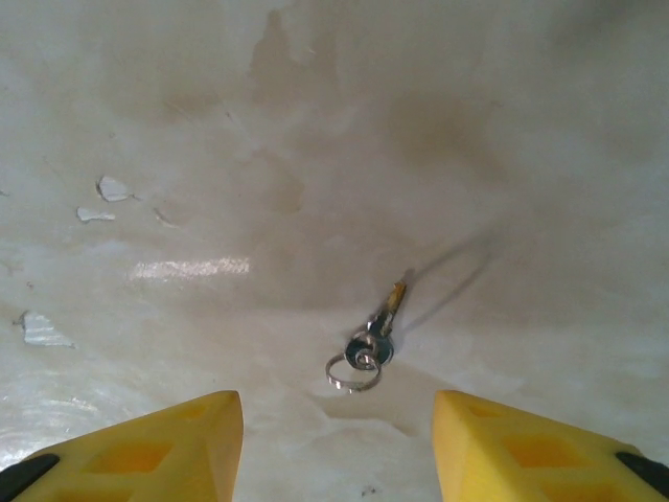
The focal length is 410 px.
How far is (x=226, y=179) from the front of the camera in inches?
4.04

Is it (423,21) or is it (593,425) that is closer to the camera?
(423,21)

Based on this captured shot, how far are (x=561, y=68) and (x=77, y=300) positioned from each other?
140mm

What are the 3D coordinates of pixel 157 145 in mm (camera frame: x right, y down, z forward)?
(-44, -27, 101)

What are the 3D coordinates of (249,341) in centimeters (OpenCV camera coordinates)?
(-2.5, 2.5, 12.2)

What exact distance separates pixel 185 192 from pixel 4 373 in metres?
0.096

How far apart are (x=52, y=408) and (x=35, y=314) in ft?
0.126

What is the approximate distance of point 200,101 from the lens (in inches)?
3.77

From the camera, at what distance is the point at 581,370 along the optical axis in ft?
0.379

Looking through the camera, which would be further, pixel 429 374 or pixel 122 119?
pixel 429 374

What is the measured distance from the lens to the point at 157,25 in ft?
0.295

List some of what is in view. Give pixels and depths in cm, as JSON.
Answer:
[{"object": "key", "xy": [378, 327], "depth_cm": 11.5}]

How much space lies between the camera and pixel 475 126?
0.093 m

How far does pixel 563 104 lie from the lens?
0.089m

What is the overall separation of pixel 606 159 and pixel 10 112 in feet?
0.469

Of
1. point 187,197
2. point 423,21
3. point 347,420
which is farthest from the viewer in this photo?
point 347,420

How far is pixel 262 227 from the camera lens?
0.107m

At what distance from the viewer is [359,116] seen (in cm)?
9.4
